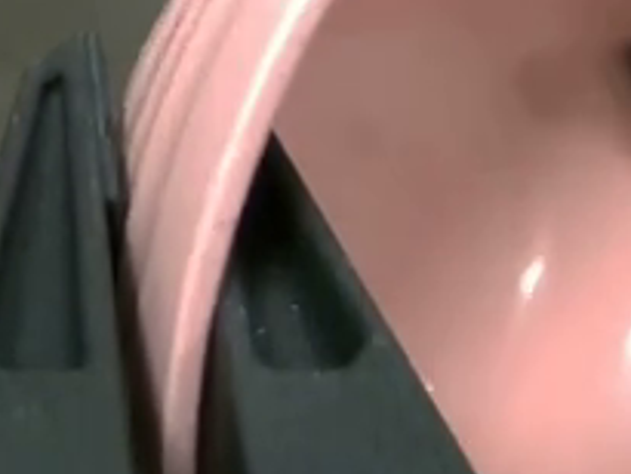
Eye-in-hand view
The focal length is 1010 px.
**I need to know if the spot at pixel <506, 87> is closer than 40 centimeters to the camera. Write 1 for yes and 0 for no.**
1

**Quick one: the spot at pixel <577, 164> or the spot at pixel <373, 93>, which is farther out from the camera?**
The spot at pixel <577, 164>.

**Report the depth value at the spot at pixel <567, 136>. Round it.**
Roughly 18 centimeters.

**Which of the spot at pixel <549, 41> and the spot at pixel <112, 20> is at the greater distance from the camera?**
The spot at pixel <112, 20>.

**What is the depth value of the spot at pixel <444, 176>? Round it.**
Roughly 17 centimeters.

